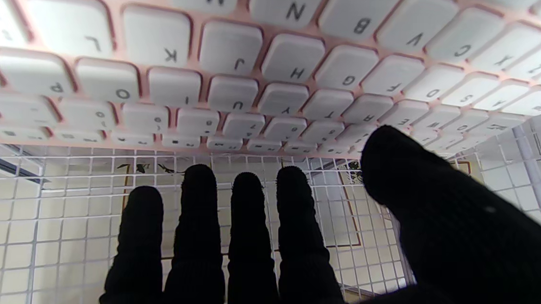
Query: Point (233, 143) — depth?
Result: ~11.6 cm
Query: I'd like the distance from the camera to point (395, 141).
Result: ~8.0 cm
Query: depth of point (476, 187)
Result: ~6.4 cm
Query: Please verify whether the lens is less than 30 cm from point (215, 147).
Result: yes
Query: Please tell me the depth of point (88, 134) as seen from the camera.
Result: ~10.9 cm
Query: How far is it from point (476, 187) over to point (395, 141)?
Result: ~2.3 cm
